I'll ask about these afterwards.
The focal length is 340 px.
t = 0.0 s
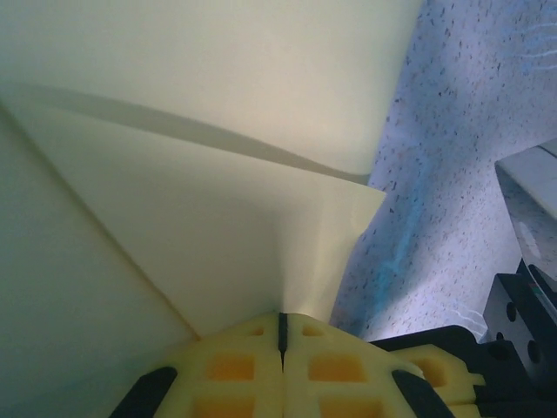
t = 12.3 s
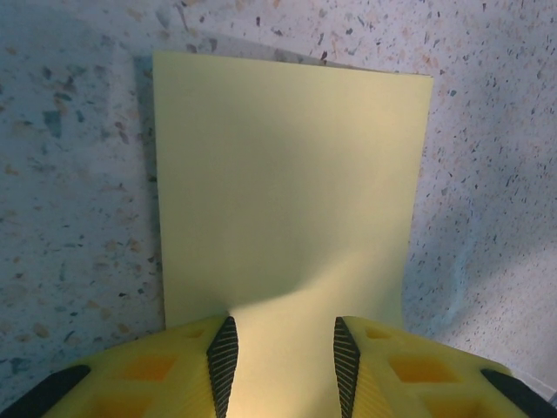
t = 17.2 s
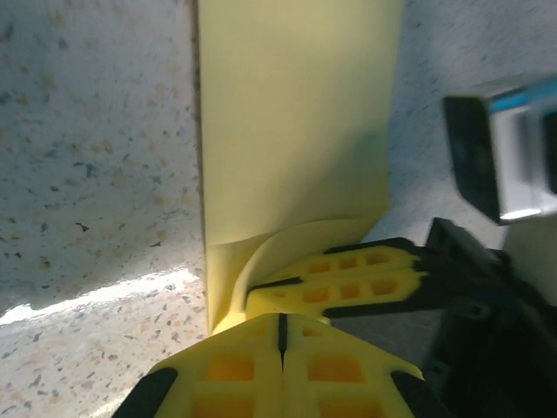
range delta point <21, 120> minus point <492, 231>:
-24.8cm
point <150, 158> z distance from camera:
9.4cm
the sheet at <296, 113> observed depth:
12.2cm
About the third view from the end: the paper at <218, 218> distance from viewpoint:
7.0cm
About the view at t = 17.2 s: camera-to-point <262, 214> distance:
12.7cm
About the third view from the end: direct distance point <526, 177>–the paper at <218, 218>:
6.8cm
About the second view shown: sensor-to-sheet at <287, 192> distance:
9.1cm
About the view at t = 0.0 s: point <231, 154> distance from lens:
6.8cm
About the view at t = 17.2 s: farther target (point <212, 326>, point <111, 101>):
Point <212, 326>
